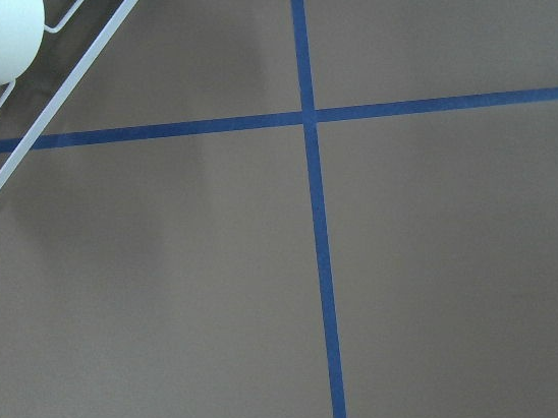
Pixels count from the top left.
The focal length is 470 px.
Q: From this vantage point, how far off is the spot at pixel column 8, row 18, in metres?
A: 0.252
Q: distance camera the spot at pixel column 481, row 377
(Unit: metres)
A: 0.356
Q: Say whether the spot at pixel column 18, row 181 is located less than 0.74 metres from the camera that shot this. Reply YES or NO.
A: YES
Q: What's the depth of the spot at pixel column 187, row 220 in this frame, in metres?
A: 0.357
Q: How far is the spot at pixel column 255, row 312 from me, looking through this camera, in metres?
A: 0.357
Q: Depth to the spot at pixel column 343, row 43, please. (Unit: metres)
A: 0.358
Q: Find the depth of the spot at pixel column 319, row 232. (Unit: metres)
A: 0.357
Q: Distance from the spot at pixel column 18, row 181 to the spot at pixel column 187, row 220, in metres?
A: 0.128
